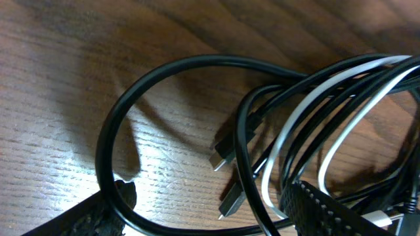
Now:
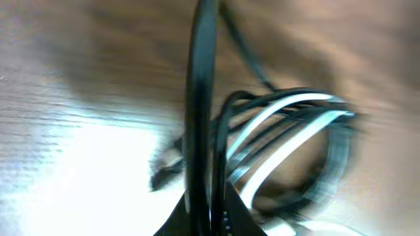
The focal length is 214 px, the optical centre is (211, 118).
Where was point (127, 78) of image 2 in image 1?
[210, 103]
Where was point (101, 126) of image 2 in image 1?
[171, 148]
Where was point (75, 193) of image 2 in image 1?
hidden
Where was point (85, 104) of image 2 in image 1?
[162, 124]
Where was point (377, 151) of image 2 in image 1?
out of view
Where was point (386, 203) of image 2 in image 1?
out of view
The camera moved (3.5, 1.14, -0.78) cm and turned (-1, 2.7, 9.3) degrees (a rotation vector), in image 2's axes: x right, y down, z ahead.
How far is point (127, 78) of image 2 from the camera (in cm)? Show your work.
In image 1: (210, 103)
Lens distortion: small
With the camera's turn undone = (210, 103) rotated by (1, -2.7, -9.3) degrees = (197, 100)
Parallax in x = 197 − 127 = 70 px
Pixels from centre = 197 − 211 = -14 px
Depth = (focal length × move right − pixels from centre × move ahead) ÷ parallax = (214 × 3.5 − (-14) × (-0.78)) ÷ 70 = (749 − 10.92) ÷ 70 = 738.08 ÷ 70 = 10.5 cm
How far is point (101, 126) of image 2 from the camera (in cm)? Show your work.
In image 1: (171, 148)
Lens distortion: small
With the camera's turn undone = (171, 148) rotated by (1, -2.7, -9.3) degrees = (166, 151)
Parallax in x = 166 − 101 = 65 px
Pixels from centre = 166 − 211 = -45 px
Depth = (focal length × move right − pixels from centre × move ahead) ÷ parallax = (214 × 3.5 − (-45) × (-0.78)) ÷ 65 = (749 − 35.1) ÷ 65 = 713.9 ÷ 65 = 11.0 cm
